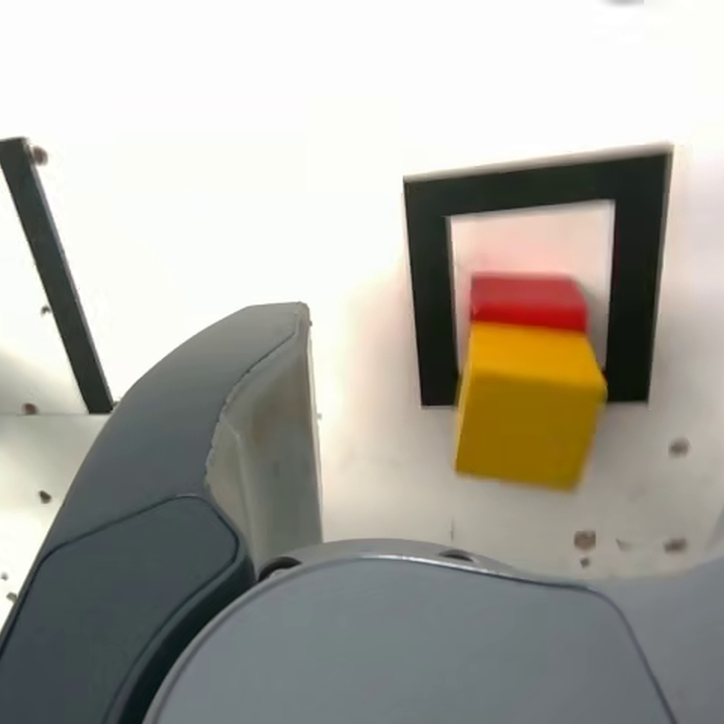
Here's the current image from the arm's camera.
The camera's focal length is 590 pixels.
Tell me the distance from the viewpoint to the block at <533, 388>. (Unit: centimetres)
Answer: About 18.6 centimetres.
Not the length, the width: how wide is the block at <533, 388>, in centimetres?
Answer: About 4.3 centimetres.
